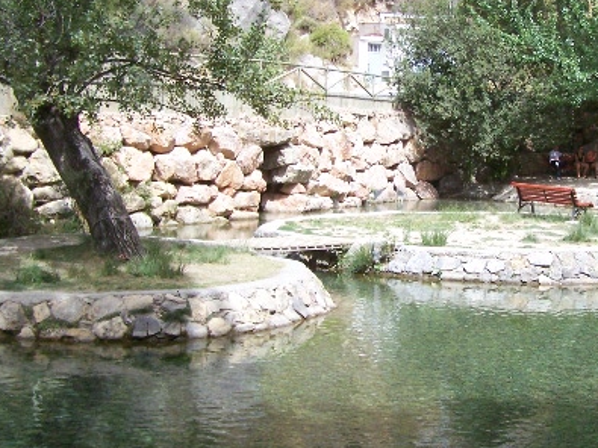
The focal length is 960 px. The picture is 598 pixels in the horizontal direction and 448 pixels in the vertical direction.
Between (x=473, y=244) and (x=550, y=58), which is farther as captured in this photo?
(x=550, y=58)

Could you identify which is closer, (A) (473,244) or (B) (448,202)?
(A) (473,244)

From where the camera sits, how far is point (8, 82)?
11.7 meters

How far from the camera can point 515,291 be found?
538 inches

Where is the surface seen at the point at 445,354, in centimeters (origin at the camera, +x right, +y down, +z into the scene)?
(154, 137, 997)

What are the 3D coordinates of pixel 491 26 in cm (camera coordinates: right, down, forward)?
(546, -562, 2664)

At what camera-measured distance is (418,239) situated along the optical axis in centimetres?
1564

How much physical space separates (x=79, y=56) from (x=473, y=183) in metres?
18.4

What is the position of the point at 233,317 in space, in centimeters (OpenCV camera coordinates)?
(-74, 108, 1129)

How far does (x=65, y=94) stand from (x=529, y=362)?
626 centimetres

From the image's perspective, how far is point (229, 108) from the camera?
2287 centimetres

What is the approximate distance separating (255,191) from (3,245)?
952cm

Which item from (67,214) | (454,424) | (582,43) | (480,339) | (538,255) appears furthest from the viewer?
(582,43)

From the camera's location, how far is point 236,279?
12.2 meters

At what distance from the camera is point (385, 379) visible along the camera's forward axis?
9066 millimetres

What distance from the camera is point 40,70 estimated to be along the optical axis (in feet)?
37.6

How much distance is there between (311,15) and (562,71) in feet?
52.9

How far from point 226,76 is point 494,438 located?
667cm

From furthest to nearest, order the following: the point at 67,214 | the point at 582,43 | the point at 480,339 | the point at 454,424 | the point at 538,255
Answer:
the point at 582,43, the point at 67,214, the point at 538,255, the point at 480,339, the point at 454,424

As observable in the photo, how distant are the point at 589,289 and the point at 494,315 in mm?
2537

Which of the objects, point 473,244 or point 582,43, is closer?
point 473,244

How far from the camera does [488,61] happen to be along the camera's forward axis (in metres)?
26.0

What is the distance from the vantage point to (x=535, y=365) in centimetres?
948
